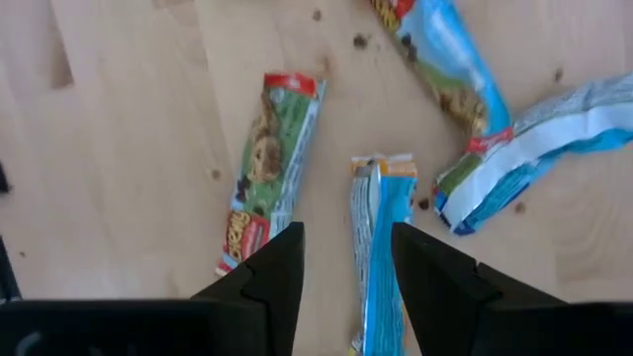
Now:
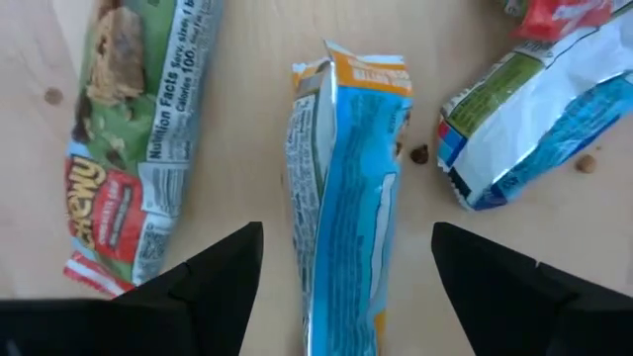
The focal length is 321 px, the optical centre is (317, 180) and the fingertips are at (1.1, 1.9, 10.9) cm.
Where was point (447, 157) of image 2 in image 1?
[439, 206]
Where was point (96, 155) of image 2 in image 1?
[248, 209]
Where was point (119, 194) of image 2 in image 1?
[256, 229]
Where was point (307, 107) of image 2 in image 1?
[363, 183]
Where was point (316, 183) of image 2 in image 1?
[369, 223]
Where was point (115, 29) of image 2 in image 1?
[267, 147]
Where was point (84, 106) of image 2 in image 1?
[245, 183]
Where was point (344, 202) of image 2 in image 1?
[384, 233]
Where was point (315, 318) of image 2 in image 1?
[369, 300]
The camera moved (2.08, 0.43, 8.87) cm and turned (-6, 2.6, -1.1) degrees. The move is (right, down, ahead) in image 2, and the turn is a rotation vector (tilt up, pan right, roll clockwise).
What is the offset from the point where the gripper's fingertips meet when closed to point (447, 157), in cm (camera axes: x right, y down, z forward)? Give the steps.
Same point in image 1: (439, 206)
Lens distortion: small
With the camera's turn undone = (439, 206) rotated by (6, -2.6, 1.1) degrees = (422, 174)
Shift in x = 422 - 447 = -25 px
Pixels from centre = 422 - 317 = 105 px
Depth = (focal length * move right - pixels from centre * move ahead) / shift = (321 * 2.08 - 105 * 8.87) / (-25) = (667.68 - 931.35) / (-25) = -263.67 / (-25) = 10.5 cm
Right of the camera = (x - centre x) * depth / focal length = (447 - 317) * 10.5 / 321 = 4.3 cm
Down from the camera = (y - centre y) * depth / focal length = (157 - 180) * 10.5 / 321 = -0.8 cm
Offset = (right, down, depth) - fingertips = (4.3, -0.8, 10.5) - (1.1, 1.9, 10.9) = (3.2, -2.7, -0.4) cm
If I closed now, would that point be between the fingertips? no
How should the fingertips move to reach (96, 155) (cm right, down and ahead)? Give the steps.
Same point in image 1: (248, 209)
Lens distortion: small
With the camera's turn undone = (248, 209) rotated by (6, -2.6, 1.1) degrees = (233, 174)
Shift in x = 233 - 96 = 137 px
Pixels from centre = 233 - 317 = -84 px
Depth = (focal length * move right - pixels from centre * move ahead) / shift = (321 * 2.08 - (-84) * 8.87) / 137 = (667.68 - (-745.08)) / 137 = 1412.76 / 137 = 10.3 cm
Right of the camera = (x - centre x) * depth / focal length = (96 - 317) * 10.3 / 321 = -7.1 cm
Down from the camera = (y - centre y) * depth / focal length = (155 - 180) * 10.3 / 321 = -0.8 cm
Offset = (right, down, depth) - fingertips = (-7.1, -0.8, 10.3) - (1.1, 1.9, 10.9) = (-8.2, -2.7, -0.6) cm
If I closed now, would that point be between the fingertips? no
